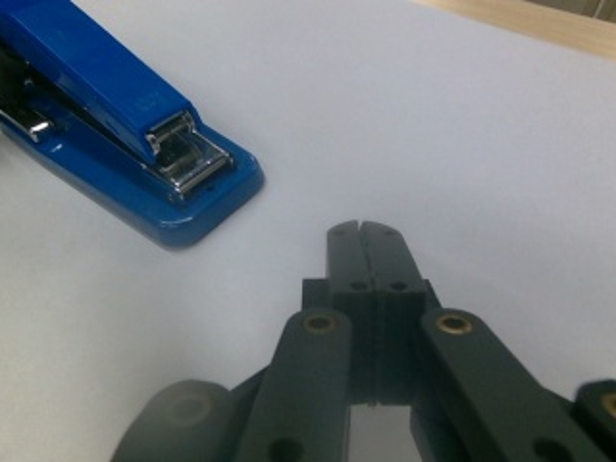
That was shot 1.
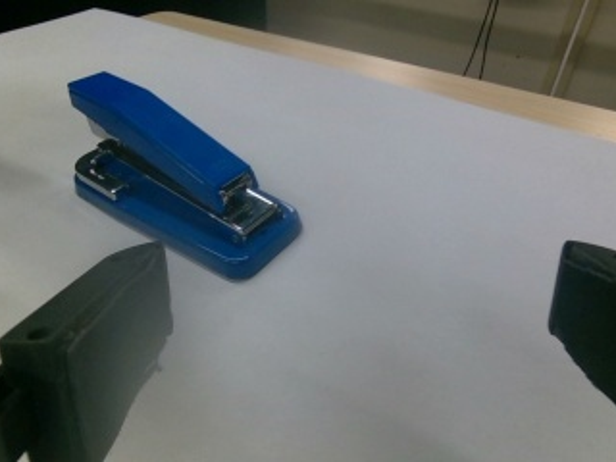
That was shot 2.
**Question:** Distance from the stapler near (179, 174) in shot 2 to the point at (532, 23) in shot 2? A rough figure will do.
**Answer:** 133 centimetres

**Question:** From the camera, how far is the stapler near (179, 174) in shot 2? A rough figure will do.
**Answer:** 19 centimetres

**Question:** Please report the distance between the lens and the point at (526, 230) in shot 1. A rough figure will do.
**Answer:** 15 centimetres

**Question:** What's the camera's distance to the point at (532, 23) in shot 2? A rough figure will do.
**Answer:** 117 centimetres

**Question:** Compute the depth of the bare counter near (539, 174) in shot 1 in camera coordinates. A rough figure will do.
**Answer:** 17 centimetres

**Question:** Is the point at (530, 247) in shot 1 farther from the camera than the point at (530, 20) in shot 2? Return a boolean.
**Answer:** false

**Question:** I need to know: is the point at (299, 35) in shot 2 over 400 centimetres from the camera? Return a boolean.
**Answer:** false

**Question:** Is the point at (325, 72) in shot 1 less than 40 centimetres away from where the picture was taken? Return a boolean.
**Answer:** true

